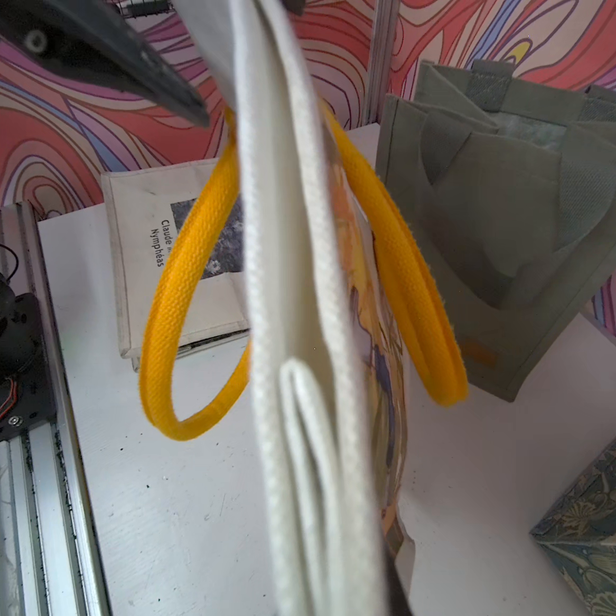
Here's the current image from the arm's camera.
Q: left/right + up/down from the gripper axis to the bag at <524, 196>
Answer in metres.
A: right by 0.160 m / up by 0.034 m
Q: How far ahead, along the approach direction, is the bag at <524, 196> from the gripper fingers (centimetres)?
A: 27.7 cm
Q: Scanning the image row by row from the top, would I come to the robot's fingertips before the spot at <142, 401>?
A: no
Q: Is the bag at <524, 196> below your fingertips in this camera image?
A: no
